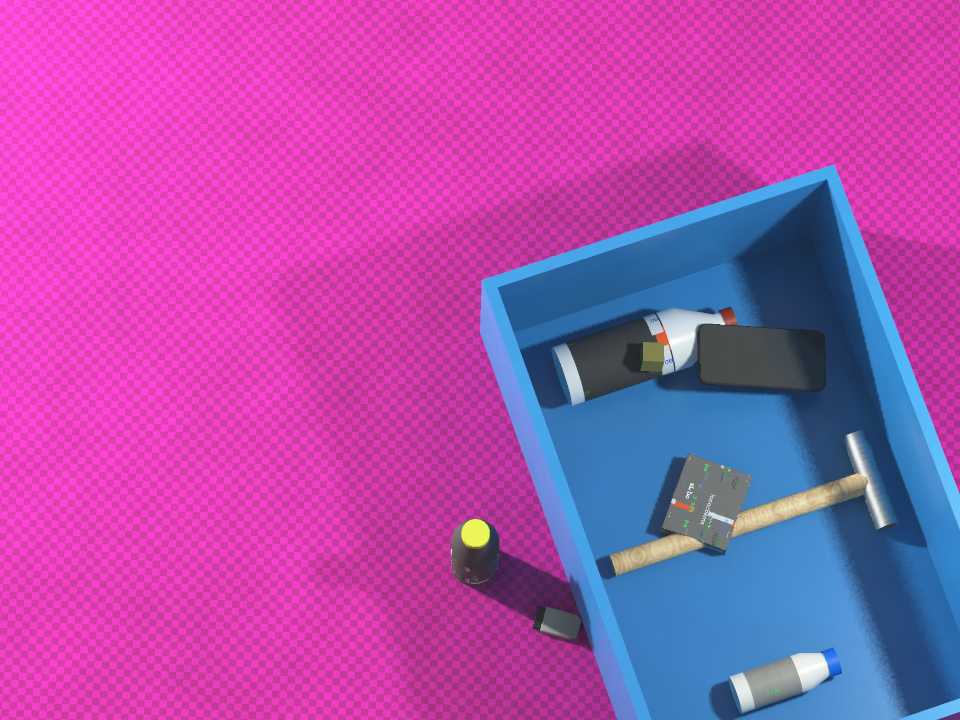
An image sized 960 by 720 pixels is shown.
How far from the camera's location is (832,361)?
4.707 meters

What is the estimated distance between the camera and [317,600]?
463.8 cm

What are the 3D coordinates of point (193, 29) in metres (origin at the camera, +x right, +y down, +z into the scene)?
(-0.325, -0.375, 4.801)

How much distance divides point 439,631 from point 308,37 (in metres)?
0.701

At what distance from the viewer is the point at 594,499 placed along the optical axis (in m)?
4.666

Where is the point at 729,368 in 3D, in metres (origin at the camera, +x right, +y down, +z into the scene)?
(0.274, 0.009, 4.638)

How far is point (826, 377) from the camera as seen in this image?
470.3 centimetres

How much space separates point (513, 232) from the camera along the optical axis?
15.566ft

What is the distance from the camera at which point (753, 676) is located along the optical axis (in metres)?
4.578

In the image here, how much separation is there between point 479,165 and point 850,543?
0.597 metres

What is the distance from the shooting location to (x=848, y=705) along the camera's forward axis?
4.611m

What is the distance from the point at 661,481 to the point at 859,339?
0.881 ft

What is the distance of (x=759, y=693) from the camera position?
4.573m

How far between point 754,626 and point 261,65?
2.778 feet
